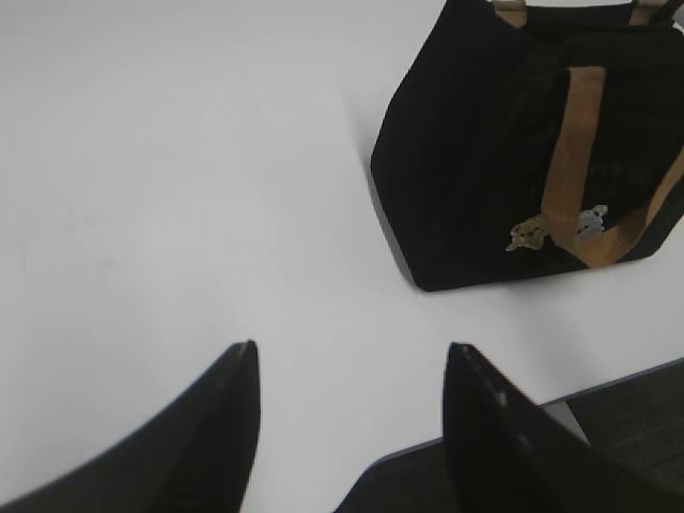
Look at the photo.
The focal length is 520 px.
(1) How much distance separates the camera from the spot at pixel (288,186) (cm)?
Solution: 39.4 cm
(2) is the spot at pixel (373,98) nearer to camera compared to the spot at pixel (509,158)
Answer yes or no.
Solution: no
(3) Quick one: the spot at pixel (173,146) or the spot at pixel (561,177), which is farther out from the camera?
Solution: the spot at pixel (173,146)
(4) Find the distance between the spot at pixel (288,186) and the spot at pixel (509,158). Use cm.
Solution: 16.3 cm
(5) Distance of the spot at pixel (328,269) from the lens (cm)?
Solution: 35.5 cm
